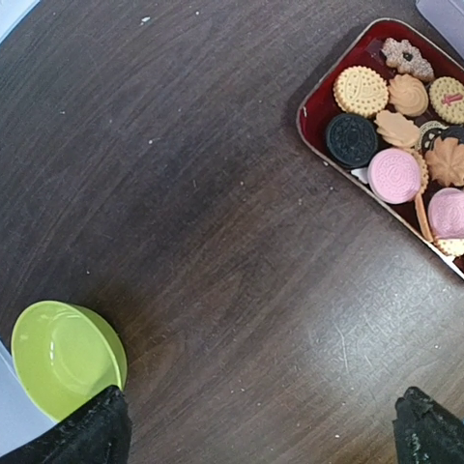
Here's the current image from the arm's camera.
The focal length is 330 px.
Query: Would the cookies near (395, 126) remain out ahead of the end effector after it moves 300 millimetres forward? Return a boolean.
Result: False
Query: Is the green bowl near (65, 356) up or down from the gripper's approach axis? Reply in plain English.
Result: To aim directly at the green bowl near (65, 356), the end effector must shift, in its own frame, down.
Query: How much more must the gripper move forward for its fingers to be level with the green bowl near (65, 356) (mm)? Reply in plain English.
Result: The fingertips would draw level with the green bowl near (65, 356) after a forward move of 123 millimetres.
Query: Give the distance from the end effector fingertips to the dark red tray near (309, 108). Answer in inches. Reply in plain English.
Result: The distance separating the dark red tray near (309, 108) from the fingertips is 9 inches.
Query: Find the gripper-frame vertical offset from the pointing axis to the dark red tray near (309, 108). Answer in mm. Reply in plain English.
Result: For the arm to point straight at the dark red tray near (309, 108), its up/down shift in gripper coordinates is 84 millimetres up.
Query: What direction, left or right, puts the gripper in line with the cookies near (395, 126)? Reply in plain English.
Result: In the photo, the cookies near (395, 126) is found to the right of the gripper.
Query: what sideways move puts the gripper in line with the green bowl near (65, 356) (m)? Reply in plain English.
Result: The left/right gap between the gripper fingers and the green bowl near (65, 356) measures 0.18 metres to the left.
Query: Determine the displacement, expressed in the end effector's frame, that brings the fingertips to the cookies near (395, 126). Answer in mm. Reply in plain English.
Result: In the end effector's frame, the offset from the fingertips to the cookies near (395, 126) is 108 millimetres to the right, 75 millimetres up and 193 millimetres forward.
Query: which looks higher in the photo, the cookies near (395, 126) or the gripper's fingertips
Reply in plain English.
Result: In the photo, the cookies near (395, 126) appears higher than the gripper's fingertips.
